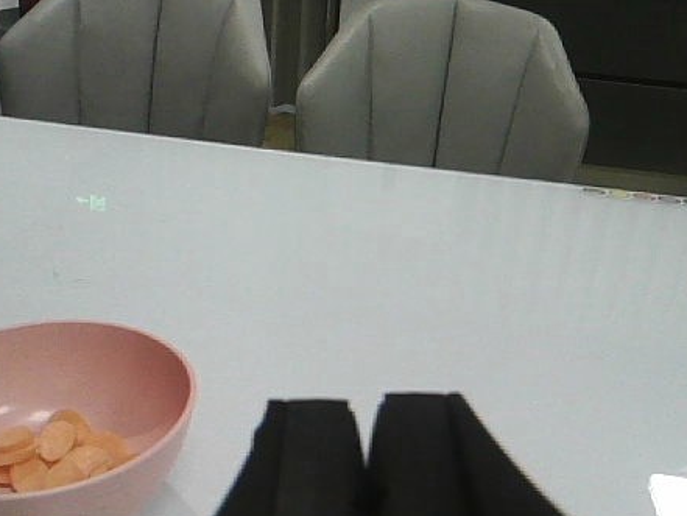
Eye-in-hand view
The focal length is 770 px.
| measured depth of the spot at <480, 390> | 48.3 cm |
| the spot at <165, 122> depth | 139.9 cm |
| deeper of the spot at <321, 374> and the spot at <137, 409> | the spot at <321, 374> |
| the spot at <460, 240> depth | 70.8 cm |
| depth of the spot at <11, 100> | 131.6 cm |
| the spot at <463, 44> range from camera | 128.9 cm |
